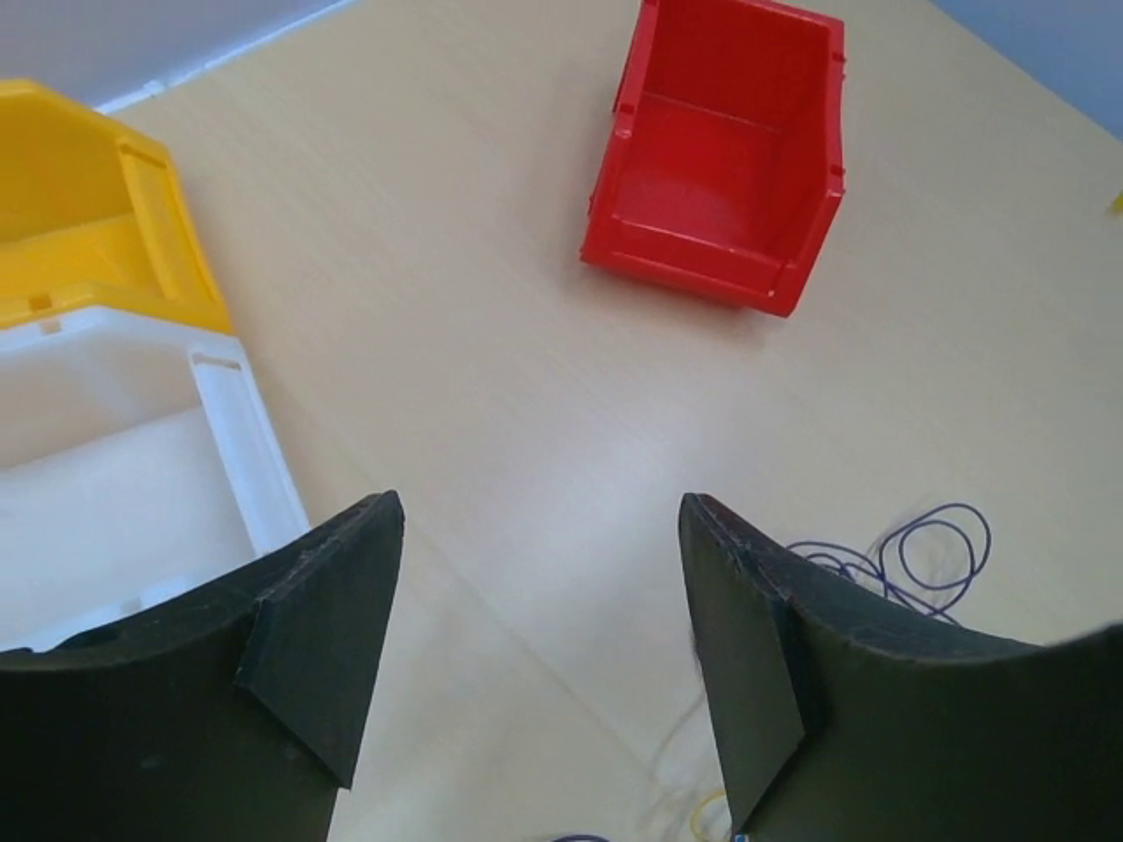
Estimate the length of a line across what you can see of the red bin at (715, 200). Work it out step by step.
Real size ≈ 12.1 cm
Edges: (615, 118), (843, 176)
Apparent size = √((843 − 615)² + (176 − 118)²) = 235 px
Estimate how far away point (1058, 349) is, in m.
0.434
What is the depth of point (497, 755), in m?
0.288
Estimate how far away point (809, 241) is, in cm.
35.4
